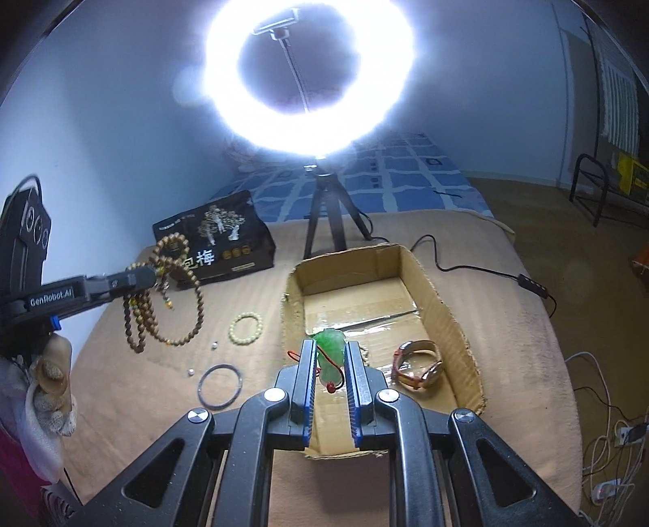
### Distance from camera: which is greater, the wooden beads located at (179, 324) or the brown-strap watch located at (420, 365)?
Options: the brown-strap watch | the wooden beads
the wooden beads

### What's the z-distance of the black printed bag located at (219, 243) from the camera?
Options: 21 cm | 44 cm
44 cm

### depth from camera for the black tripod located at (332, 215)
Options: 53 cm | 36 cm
36 cm

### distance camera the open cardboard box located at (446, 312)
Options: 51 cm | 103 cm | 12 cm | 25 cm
25 cm

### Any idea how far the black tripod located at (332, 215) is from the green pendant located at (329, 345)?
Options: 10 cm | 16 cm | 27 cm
27 cm

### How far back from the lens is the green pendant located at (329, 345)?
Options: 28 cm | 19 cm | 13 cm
13 cm

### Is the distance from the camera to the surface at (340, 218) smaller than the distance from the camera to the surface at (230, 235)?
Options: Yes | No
Yes

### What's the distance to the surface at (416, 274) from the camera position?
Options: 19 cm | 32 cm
32 cm

